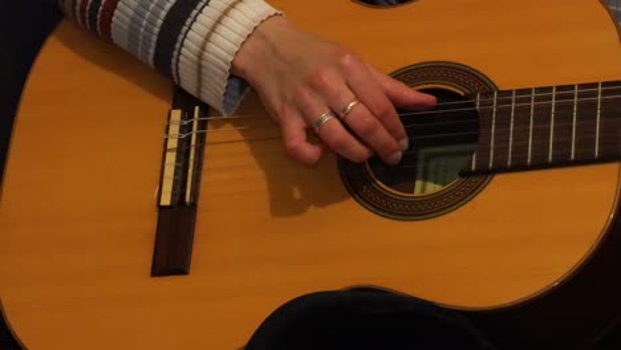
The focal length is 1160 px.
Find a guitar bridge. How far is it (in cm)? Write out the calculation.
Position in the image: (179, 186)
Edge pixels: (169, 275), (189, 96)
Size in the image = sqrt((189 - 169)^2 + (275 - 96)^2) = 180 px
Actual size: about 14.8 cm
Distance from the camera = focal length * actual size / size in the image = 1160 * 14.8 / 180 = 95.4 cm
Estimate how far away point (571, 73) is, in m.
0.889
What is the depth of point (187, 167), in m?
0.956
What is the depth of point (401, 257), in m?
0.870
